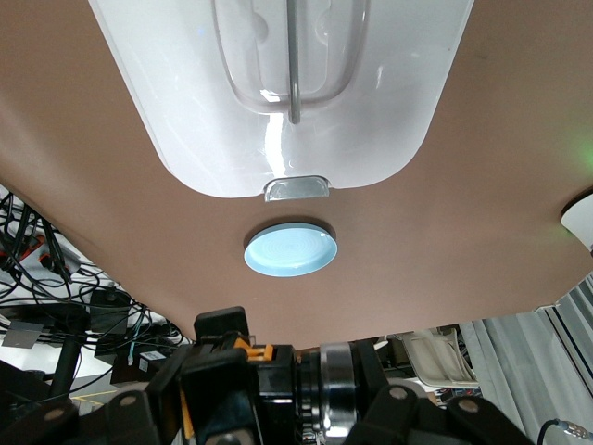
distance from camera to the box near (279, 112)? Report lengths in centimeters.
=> About 27.6cm
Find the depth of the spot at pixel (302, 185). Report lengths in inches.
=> About 13.3in
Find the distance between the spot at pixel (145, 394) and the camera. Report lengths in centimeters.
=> About 11.2cm
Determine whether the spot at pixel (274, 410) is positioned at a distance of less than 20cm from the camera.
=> Yes
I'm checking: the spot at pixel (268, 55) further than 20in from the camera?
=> No
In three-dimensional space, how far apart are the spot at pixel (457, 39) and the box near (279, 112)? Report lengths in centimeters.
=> About 13.4cm
